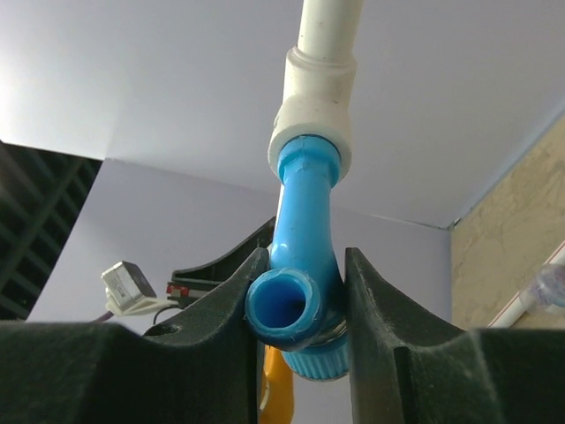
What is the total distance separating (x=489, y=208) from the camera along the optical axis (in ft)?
2.45

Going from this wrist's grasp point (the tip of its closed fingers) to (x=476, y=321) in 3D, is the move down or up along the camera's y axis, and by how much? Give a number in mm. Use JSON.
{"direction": "down", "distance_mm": 196}

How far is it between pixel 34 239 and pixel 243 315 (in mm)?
2916

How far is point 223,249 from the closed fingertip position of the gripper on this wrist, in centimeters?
79.0

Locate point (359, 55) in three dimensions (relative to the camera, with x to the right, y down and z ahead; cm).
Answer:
(12.1, -24.4, 59.3)

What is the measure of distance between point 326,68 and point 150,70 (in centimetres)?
62.2

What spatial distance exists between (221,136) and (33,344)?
32.56 inches

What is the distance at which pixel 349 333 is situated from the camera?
12.5 cm

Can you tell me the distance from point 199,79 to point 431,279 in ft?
2.23

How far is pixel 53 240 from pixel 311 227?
3058 mm

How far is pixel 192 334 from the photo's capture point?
2.76 inches

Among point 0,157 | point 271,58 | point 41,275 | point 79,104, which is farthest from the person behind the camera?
point 41,275

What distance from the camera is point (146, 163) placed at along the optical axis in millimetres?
996

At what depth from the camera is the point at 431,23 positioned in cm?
52.3

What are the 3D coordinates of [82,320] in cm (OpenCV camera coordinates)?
(-42.5, 23.1, 84.2)

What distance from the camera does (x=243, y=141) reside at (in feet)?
2.75

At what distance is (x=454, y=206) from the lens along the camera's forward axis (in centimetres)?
87.3

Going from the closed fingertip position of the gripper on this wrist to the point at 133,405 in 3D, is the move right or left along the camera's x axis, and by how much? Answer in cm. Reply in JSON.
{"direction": "left", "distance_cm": 2.7}

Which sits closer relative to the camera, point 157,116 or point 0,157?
point 157,116

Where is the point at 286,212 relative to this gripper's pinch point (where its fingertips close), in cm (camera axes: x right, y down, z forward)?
(-0.8, -1.8, -1.3)

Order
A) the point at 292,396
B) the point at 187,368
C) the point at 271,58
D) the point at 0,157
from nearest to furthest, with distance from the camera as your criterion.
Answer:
the point at 187,368 → the point at 292,396 → the point at 271,58 → the point at 0,157

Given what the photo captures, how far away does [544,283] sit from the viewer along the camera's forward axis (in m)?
0.46

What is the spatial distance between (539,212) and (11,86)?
103.4cm

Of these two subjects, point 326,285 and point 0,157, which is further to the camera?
point 0,157

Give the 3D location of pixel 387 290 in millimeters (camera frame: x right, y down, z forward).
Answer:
(28, 21, 99)

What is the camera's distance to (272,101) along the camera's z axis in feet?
2.35

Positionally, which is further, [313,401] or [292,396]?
[313,401]
